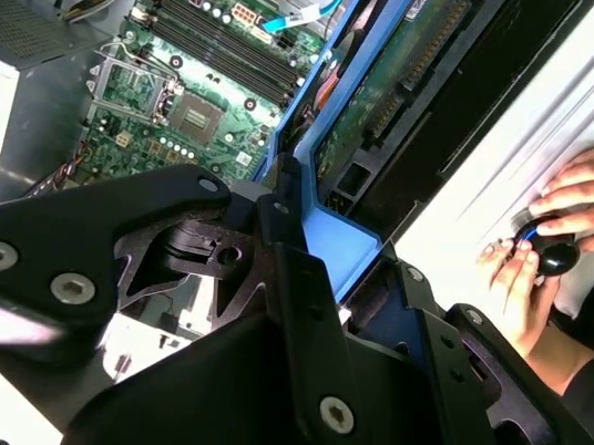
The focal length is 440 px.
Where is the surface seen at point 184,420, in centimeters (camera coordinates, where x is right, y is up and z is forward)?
(-1.6, -2.8, 6.0)

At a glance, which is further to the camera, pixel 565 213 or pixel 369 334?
pixel 565 213

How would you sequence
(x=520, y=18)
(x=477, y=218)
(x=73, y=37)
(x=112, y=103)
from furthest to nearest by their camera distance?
(x=477, y=218) > (x=112, y=103) > (x=73, y=37) > (x=520, y=18)

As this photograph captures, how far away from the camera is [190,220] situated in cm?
10.1

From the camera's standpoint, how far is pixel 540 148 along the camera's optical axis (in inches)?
17.61

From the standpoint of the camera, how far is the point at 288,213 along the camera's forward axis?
0.12m

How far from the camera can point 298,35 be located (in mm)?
381

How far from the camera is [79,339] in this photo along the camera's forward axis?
0.06m

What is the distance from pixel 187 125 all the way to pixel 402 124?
0.33 metres

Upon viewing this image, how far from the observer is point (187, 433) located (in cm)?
5.9

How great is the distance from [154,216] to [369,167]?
7.2 cm

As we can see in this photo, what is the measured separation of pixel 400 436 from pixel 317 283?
3.3 cm

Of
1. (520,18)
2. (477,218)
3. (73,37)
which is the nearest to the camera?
(520,18)

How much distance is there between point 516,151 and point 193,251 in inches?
16.95

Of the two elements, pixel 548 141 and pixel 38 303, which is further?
pixel 548 141

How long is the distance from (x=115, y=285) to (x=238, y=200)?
5.4 centimetres

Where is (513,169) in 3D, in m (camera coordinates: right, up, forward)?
(0.227, 0.055, 0.459)

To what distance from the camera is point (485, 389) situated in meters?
0.11

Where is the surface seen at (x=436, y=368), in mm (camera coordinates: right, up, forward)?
(28, -29, 87)

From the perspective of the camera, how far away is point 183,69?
0.40m

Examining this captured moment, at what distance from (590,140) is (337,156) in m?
0.41

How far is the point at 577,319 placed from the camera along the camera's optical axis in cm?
75.7

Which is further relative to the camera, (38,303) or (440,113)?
(440,113)
